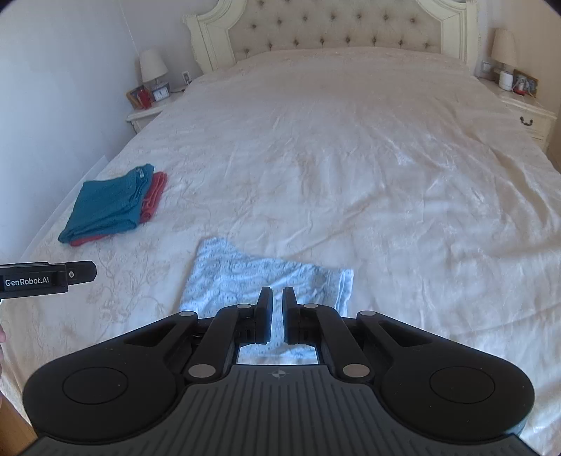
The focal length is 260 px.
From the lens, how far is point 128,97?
4.992 feet

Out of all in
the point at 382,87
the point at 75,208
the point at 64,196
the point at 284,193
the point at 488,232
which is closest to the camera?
the point at 488,232

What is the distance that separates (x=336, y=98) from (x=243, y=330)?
1016 millimetres

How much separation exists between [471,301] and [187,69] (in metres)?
2.115

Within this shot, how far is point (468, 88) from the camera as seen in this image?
2.667ft

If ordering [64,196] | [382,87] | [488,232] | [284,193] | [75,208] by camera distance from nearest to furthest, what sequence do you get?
1. [488,232]
2. [284,193]
3. [75,208]
4. [382,87]
5. [64,196]

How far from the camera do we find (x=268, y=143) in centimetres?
73.7

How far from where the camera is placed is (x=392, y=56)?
103.1 cm

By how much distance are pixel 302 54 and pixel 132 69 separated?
1.323 m

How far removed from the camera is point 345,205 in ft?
1.696

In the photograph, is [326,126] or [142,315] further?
[326,126]

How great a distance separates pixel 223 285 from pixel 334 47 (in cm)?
153.6

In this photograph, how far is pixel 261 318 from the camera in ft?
0.325

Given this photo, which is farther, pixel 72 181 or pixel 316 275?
pixel 72 181

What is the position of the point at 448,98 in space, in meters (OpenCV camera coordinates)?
(0.699, -0.553, 0.791)

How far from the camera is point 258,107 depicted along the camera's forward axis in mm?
938

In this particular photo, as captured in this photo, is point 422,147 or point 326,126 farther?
point 326,126

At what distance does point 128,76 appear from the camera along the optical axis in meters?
1.475

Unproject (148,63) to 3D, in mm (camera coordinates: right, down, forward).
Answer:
(-943, -1230, 1421)

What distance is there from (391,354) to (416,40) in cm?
177.6

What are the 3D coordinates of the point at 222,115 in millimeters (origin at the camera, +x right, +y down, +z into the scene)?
(-220, -466, 943)

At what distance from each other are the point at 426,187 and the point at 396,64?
928 millimetres

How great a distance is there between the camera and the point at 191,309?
0.416 metres
